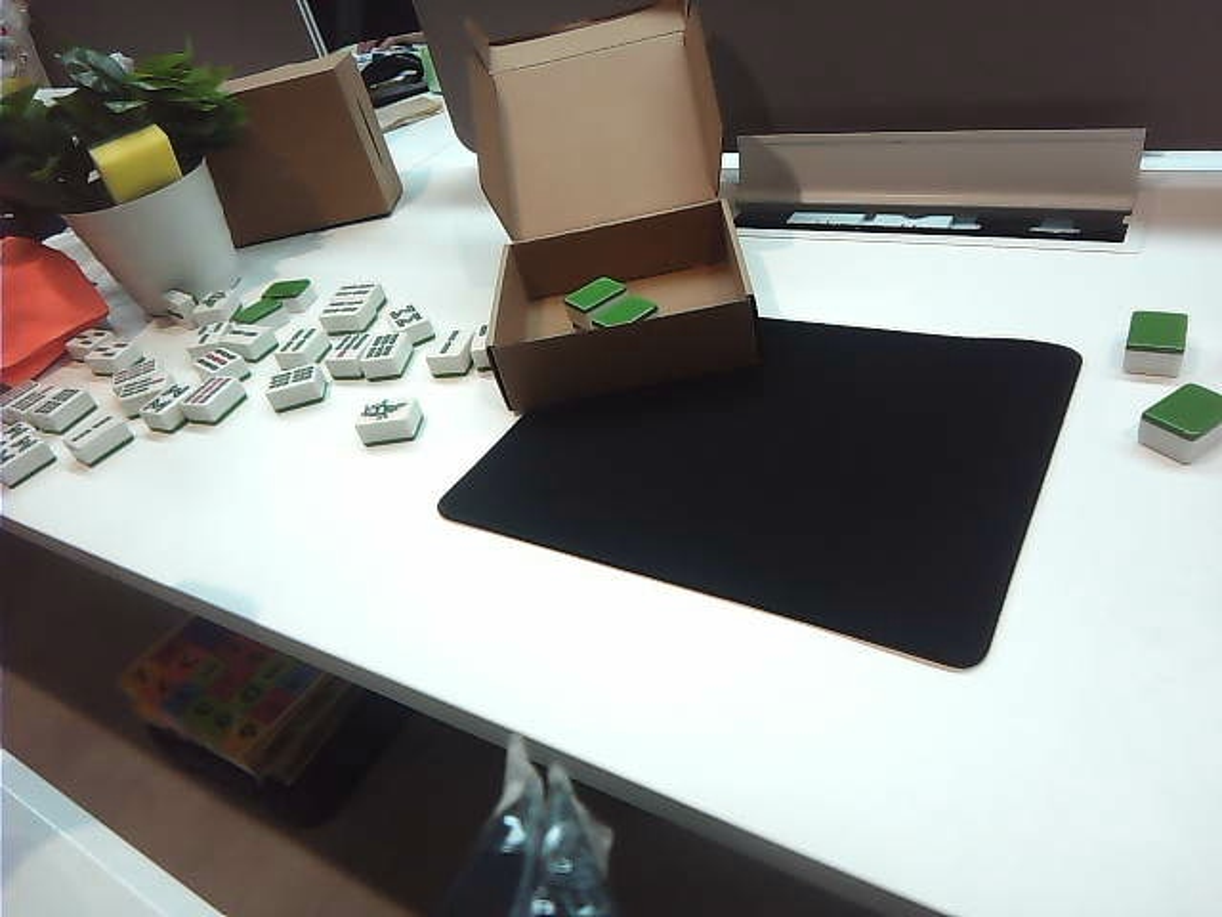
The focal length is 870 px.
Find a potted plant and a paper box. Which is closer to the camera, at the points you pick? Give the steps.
Potted plant: pixel (161, 237), depth ≈ 91.8 cm
Paper box: pixel (640, 360), depth ≈ 65.0 cm
Depths: 65.0 < 91.8
Closer: paper box
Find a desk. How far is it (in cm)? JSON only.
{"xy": [1070, 726], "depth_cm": 38.9}
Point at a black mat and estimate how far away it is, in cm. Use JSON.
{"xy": [783, 480], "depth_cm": 55.1}
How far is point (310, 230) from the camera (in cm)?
109.2
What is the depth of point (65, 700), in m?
1.656
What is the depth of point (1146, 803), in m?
0.356
